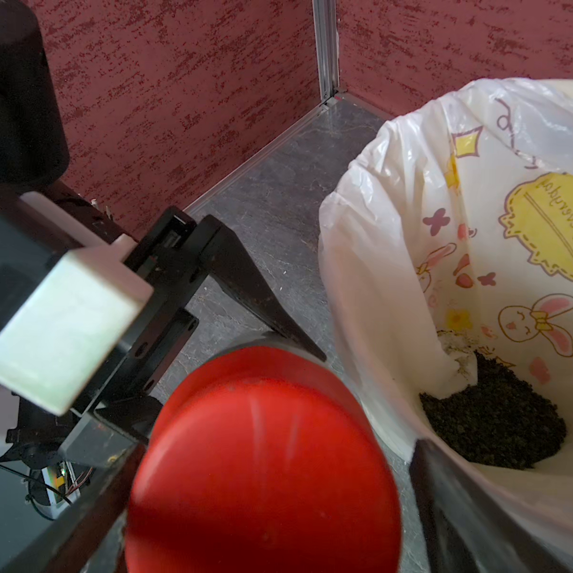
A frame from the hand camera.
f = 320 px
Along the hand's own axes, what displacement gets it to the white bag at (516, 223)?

right by 19.3 centimetres; up by 1.0 centimetres; forward by 19.2 centimetres

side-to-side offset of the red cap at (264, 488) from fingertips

left by 0.3 centimetres

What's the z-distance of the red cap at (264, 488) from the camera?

about 7.4 centimetres

